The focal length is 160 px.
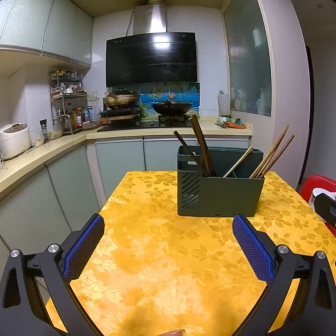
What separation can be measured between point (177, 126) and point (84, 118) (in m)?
0.91

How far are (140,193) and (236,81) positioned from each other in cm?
130.5

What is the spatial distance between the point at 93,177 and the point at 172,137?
683mm

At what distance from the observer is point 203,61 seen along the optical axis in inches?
50.76

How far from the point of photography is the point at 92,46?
1204 millimetres

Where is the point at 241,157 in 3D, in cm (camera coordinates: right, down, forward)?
(17.6, -2.7, 35.1)

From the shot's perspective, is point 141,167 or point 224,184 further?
point 141,167

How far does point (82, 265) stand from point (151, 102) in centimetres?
157.0

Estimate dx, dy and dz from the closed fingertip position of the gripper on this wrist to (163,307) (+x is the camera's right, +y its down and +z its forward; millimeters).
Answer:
(-5, 176, 46)

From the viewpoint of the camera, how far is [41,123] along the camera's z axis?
0.86m

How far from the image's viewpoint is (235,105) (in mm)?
1285

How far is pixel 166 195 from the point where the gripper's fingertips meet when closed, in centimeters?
36.1

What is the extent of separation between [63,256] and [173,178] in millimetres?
544

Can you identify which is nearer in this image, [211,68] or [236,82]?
[236,82]

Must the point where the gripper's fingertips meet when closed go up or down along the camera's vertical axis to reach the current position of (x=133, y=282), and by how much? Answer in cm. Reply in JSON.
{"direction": "down", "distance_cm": 16.0}

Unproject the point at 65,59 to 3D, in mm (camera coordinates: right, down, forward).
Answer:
(-840, -901, 873)

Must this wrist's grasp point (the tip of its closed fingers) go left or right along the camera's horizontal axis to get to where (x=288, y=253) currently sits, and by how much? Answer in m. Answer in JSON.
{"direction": "right", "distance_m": 0.066}

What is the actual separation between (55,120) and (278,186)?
1.59 m

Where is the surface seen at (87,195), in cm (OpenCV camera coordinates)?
(-61.0, 20.3, 107.9)

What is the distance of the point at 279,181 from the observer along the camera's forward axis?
21.07 inches

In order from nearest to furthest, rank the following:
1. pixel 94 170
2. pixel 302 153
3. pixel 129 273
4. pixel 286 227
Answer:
1. pixel 129 273
2. pixel 286 227
3. pixel 302 153
4. pixel 94 170

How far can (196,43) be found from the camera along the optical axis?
1.22 meters

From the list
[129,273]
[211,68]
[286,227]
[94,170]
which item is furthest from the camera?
[211,68]

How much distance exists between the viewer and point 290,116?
681mm

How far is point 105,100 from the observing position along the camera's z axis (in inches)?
45.29

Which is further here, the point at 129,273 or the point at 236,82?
the point at 236,82

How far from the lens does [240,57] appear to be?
0.98 metres
